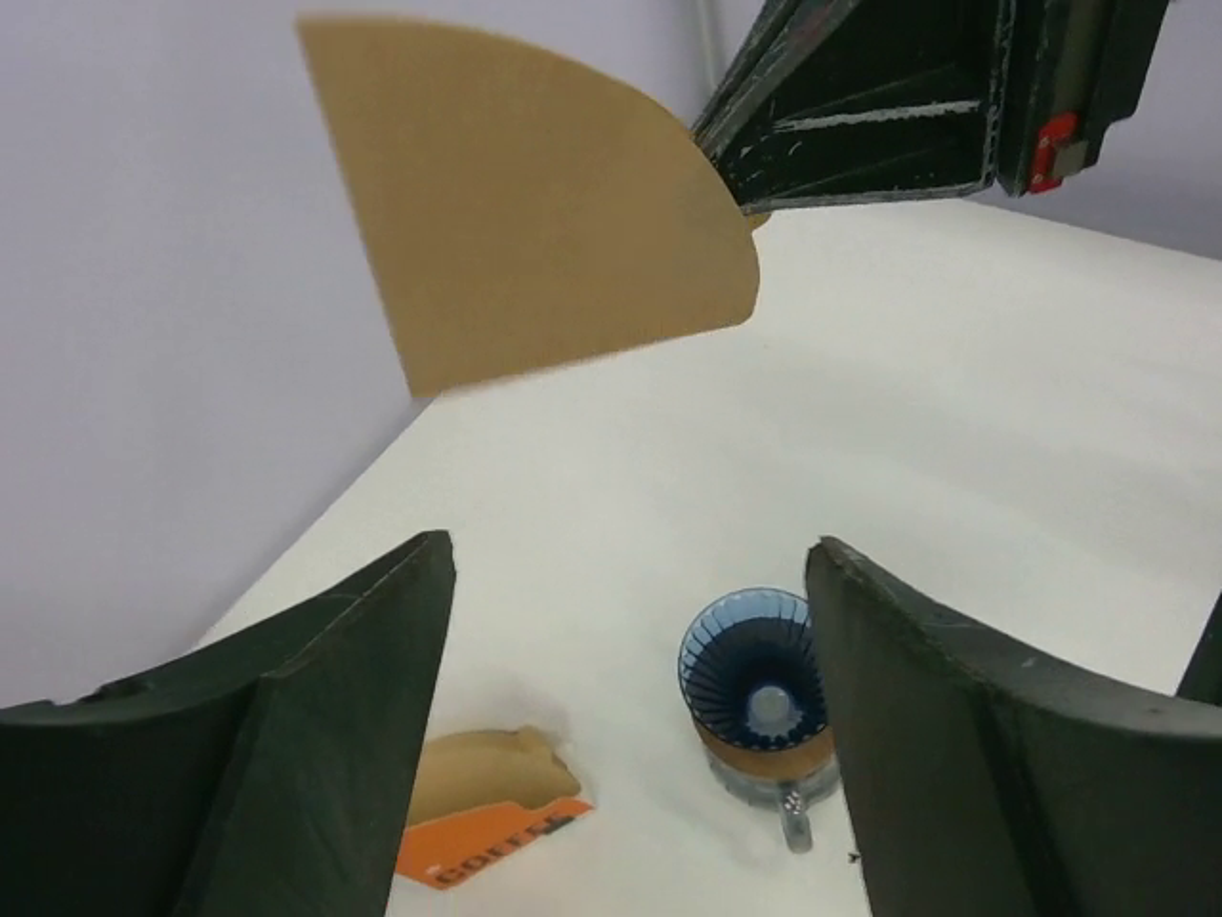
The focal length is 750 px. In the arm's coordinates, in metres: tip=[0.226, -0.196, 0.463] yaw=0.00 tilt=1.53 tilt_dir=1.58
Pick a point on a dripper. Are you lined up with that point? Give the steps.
Dripper: pixel (753, 694)
Going straight down, the gripper lands at: (795, 888)
Gap right in the image ≈ -0.008 m
Gap up in the image ≈ 0.102 m
Image right, in the arm's axes = (cos(yaw), sin(yaw)) = (cos(0.00), sin(0.00)) = (1.000, 0.000)
Image up, in the arm's axes = (-sin(yaw), cos(yaw)) = (0.000, 1.000)
Move = gap right * image right + gap up * image up = -0.008 * (1.000, 0.000) + 0.102 * (0.000, 1.000) = (-0.008, 0.102) m
Goal = tip + move = (0.226, -0.196) + (-0.008, 0.102) = (0.218, -0.094) m
Length of the move = sqrt((-0.008)^2 + 0.102^2) = 0.102 m
Lined up (within 0.02 m)? 0.102 >= 0.02, so no
